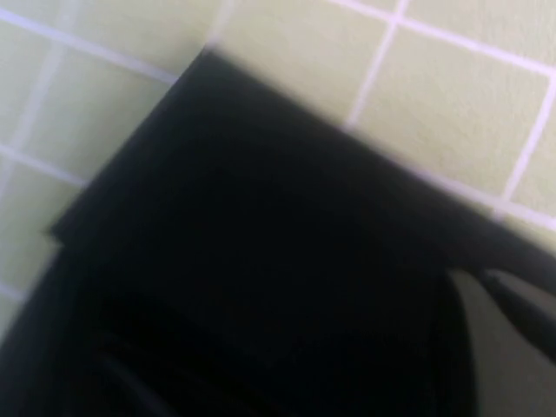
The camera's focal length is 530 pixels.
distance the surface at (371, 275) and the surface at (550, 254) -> about 4.7 cm
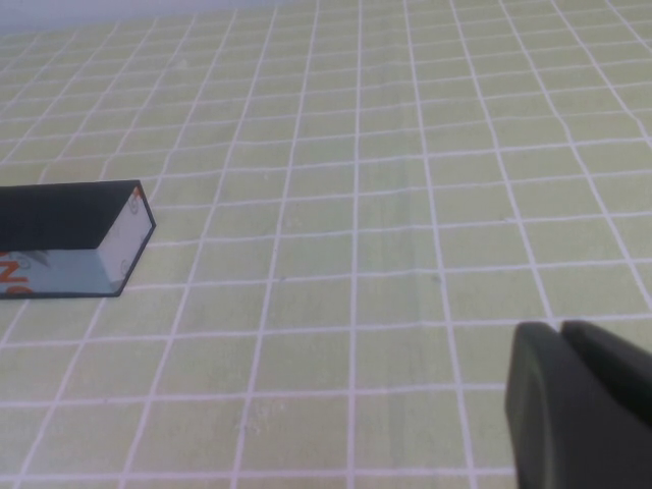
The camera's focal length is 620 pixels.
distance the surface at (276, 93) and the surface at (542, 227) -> about 28.2 cm
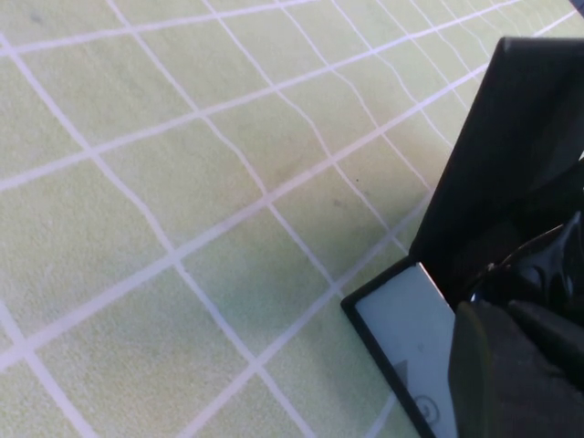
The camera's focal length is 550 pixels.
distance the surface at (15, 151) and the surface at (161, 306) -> about 5.8 cm
